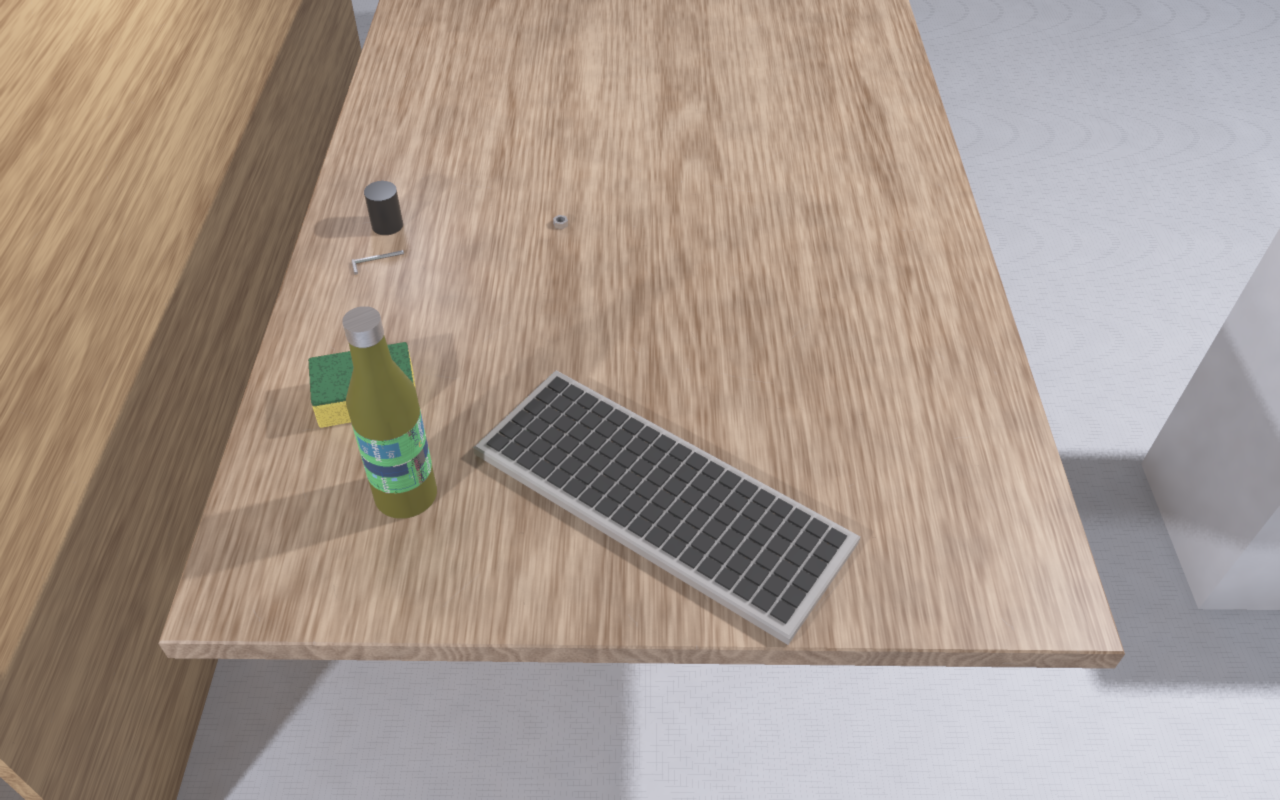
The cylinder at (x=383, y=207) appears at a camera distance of 1.241m.
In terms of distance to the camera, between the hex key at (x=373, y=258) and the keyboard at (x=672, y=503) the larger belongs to the hex key.
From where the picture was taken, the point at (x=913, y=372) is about 1.131m away.
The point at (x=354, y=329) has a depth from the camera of 0.836m.
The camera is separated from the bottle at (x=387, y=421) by 0.894m.
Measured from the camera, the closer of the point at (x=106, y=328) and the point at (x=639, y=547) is the point at (x=639, y=547).
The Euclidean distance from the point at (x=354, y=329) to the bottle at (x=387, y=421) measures 0.095m.
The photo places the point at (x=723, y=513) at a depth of 0.984m.
